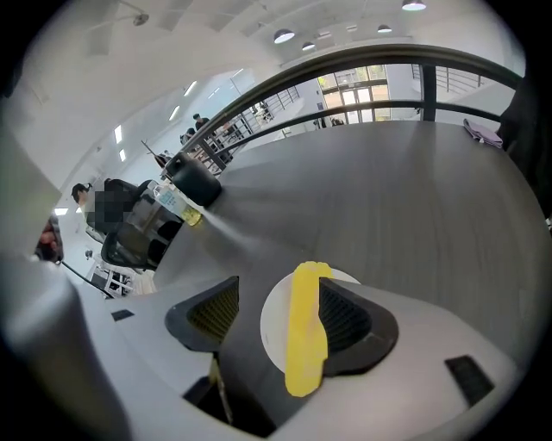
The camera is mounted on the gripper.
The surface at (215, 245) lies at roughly 12.6 inches from the camera.
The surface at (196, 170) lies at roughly 15.4 inches from the camera.
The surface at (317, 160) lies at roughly 12.8 inches from the camera.
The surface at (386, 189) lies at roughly 7.6 inches from the camera.
